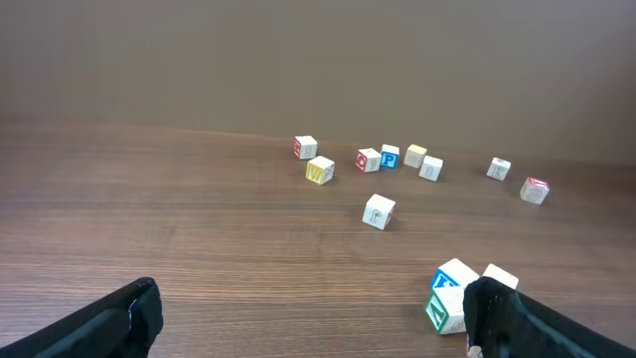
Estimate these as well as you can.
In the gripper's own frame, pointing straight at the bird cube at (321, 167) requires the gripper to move down.
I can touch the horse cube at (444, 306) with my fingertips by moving 11.1 cm to the right, 15.2 cm down and 13.3 cm forward.
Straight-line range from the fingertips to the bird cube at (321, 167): 38.2 cm.
